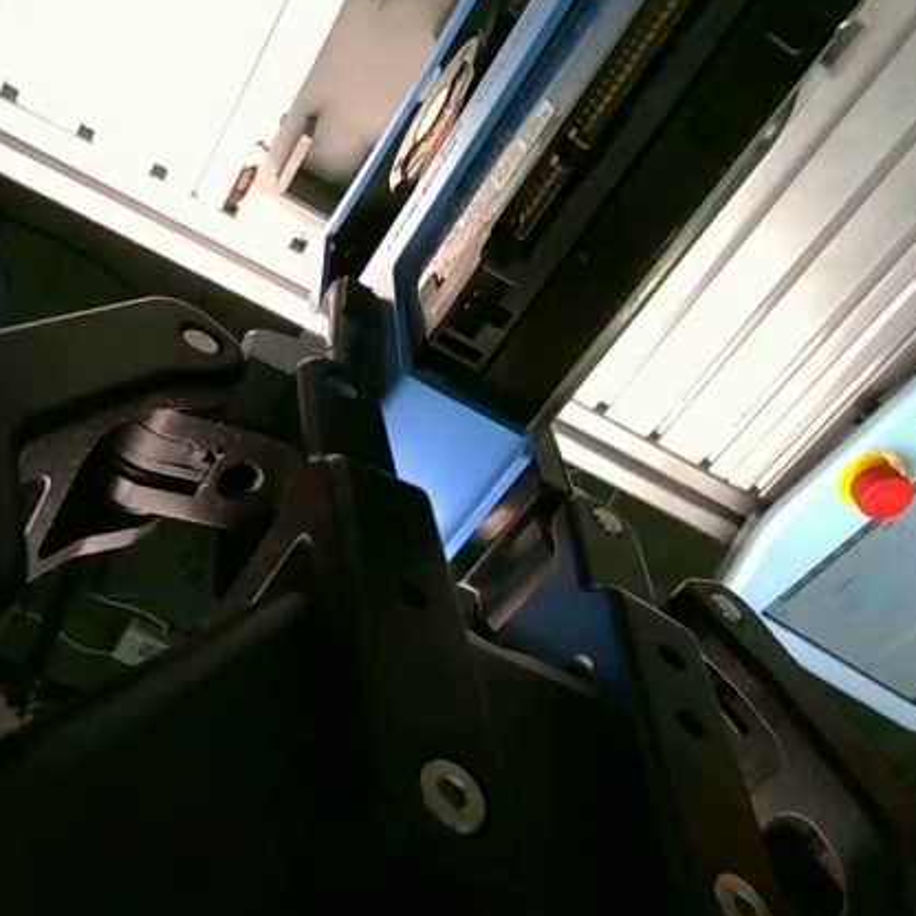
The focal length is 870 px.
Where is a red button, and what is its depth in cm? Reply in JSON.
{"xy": [881, 487], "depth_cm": 47.0}
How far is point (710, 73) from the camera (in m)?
0.112
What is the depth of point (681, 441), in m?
0.518
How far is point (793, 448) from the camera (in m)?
0.520
